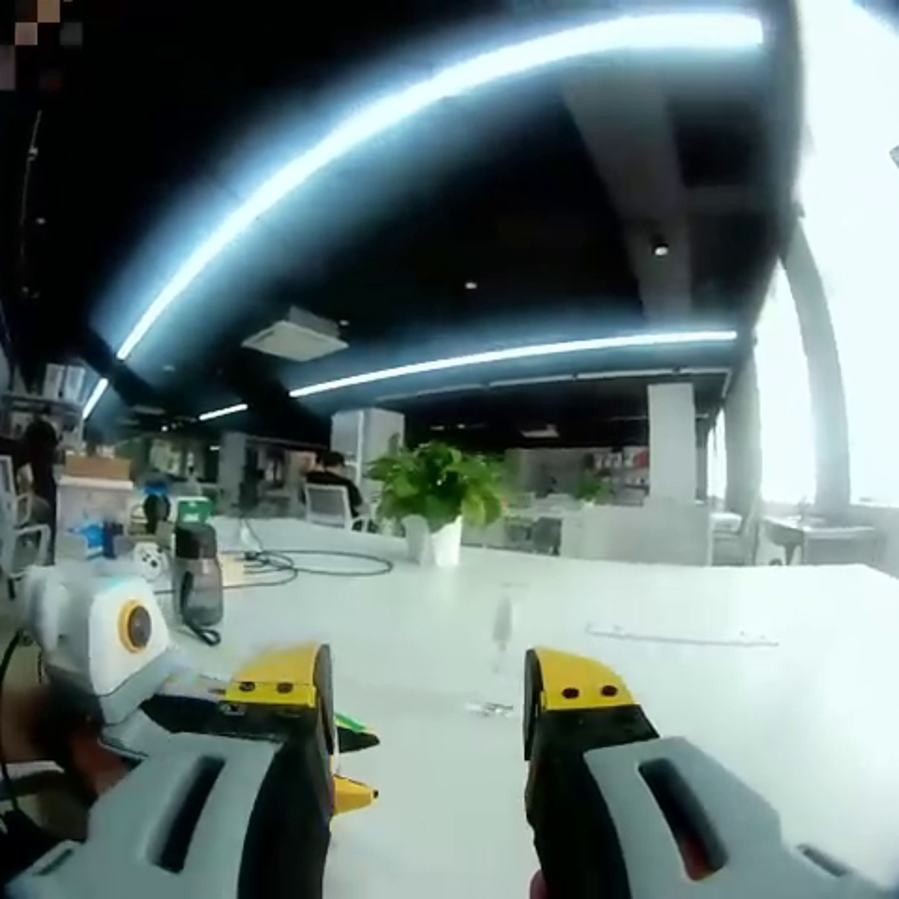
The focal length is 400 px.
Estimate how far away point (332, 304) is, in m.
3.463
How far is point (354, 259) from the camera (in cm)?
282.2
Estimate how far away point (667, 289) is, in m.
2.768
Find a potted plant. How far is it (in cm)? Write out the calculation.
Pixel: (437, 486)
Opposite edges: (381, 517), (500, 490)
Apparent size = sqrt((500 - 381)**2 + (517 - 490)**2) = 122 px
True size ~ 30.0 cm
Depth = focal length * true size / apparent size = 400 * 30.0 / 122 = 98.4 cm
